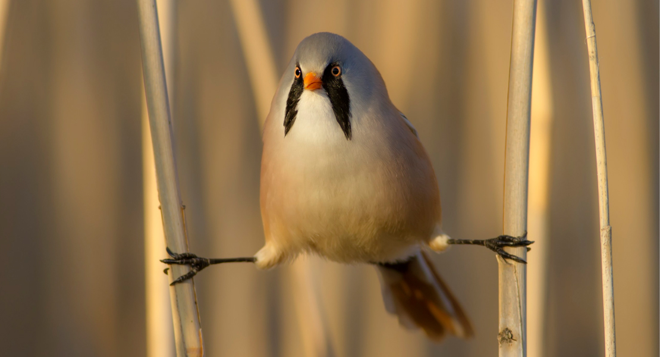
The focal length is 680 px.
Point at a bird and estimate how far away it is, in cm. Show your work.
Position in the image: (354, 185)
Edges: (286, 69), (442, 338)
Apparent span = sqrt((442 - 286)^2 + (338 - 69)^2) = 311 px
Physical span: about 10.0 cm
Depth = focal length * physical span / apparent span = 680 * 10.0 / 311 = 21.9 cm
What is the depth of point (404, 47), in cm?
31.9
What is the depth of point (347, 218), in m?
0.217
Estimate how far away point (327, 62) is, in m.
0.204
